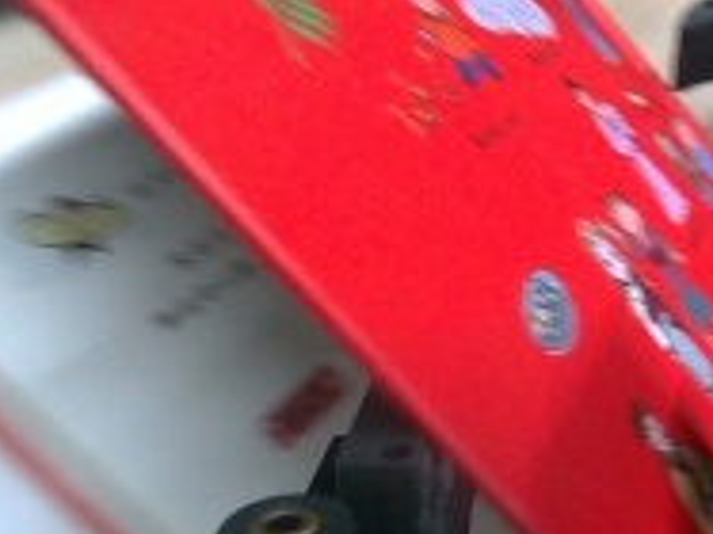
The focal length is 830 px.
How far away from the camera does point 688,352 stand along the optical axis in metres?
0.124

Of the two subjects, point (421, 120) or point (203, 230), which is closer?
point (421, 120)

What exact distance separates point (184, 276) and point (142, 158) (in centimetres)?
2.3

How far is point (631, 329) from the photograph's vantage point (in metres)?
0.108

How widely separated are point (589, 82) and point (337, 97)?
0.332 feet

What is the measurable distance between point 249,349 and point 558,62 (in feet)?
0.285

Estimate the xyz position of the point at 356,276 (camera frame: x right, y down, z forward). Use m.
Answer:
(0.000, 0.001, 0.076)

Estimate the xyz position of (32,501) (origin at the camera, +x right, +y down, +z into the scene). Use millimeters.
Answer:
(-43, 32, 119)

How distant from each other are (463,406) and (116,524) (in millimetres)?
67

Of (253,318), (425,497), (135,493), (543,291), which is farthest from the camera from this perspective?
(253,318)

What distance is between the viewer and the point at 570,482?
7.8cm

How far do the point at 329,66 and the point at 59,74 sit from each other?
0.077 m

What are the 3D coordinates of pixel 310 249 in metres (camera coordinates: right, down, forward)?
(-0.004, -0.001, 0.074)

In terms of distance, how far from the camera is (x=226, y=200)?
7.2 cm

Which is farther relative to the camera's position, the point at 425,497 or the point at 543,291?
the point at 543,291

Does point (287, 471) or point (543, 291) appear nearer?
point (543, 291)

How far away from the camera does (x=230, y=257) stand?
0.489ft

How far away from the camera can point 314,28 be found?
9.7cm

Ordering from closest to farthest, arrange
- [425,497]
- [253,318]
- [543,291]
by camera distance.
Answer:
[425,497], [543,291], [253,318]

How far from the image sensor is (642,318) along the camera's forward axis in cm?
11.5

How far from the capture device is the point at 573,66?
0.175 metres

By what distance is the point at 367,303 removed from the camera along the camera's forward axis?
7.5cm

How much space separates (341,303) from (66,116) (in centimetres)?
9.6
